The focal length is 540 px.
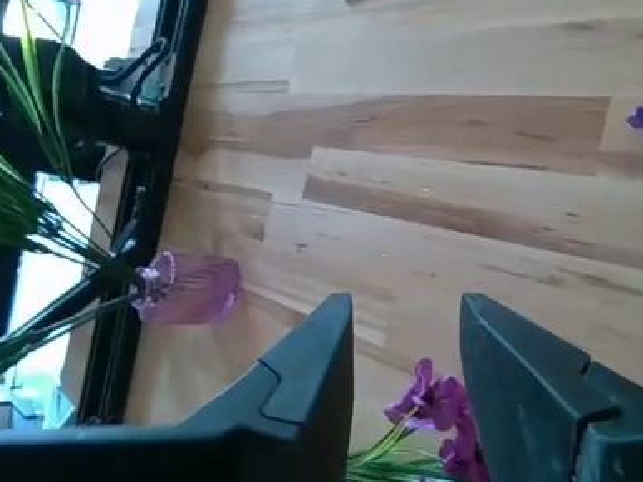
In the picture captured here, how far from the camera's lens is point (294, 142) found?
1.518ft

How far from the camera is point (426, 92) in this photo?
367 mm

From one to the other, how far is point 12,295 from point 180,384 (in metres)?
0.511

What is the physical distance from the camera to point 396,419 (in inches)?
12.00

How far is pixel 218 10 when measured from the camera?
1.909ft

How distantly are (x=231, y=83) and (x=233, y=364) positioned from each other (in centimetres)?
27.2

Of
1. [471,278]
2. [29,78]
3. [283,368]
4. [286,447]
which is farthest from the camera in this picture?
[29,78]

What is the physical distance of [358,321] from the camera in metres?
0.391

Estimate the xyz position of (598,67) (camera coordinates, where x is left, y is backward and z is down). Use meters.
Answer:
(-0.153, -0.282, -0.096)

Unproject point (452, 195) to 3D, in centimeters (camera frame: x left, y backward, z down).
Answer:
(-8.5, -34.3, -3.0)

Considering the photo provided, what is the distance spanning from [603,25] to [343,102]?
19.9 cm

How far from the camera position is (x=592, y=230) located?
0.277 meters

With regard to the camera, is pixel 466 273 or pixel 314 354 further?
pixel 466 273

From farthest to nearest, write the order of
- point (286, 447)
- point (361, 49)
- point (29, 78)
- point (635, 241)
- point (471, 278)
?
point (29, 78)
point (361, 49)
point (471, 278)
point (635, 241)
point (286, 447)

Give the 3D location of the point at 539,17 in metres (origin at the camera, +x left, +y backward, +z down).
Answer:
(-0.131, -0.311, -0.135)

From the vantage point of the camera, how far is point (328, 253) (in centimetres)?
42.0

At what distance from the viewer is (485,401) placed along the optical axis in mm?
88

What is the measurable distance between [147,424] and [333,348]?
569 mm

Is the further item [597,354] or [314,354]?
[597,354]

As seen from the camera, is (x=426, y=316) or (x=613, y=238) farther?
(x=426, y=316)

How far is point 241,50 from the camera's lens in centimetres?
53.8

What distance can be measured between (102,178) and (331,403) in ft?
2.284

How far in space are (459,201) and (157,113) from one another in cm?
37.6
